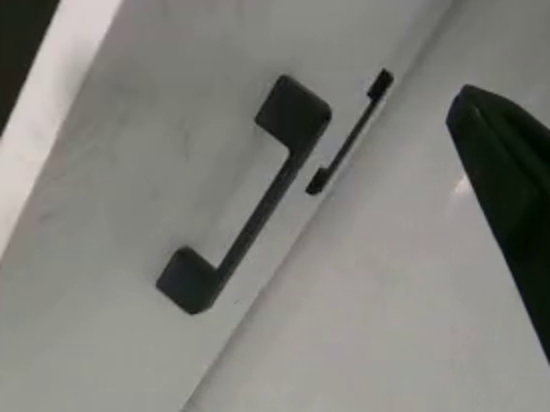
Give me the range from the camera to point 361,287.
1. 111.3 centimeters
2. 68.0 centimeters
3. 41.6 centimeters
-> 2.
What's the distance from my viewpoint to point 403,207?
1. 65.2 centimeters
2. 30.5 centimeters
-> 1.
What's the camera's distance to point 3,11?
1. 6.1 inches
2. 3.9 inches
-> 1.
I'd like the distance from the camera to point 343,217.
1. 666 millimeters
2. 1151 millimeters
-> 1.
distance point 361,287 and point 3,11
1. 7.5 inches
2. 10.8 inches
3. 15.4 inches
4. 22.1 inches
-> 4.
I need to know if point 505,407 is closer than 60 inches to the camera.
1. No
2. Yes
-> 2.
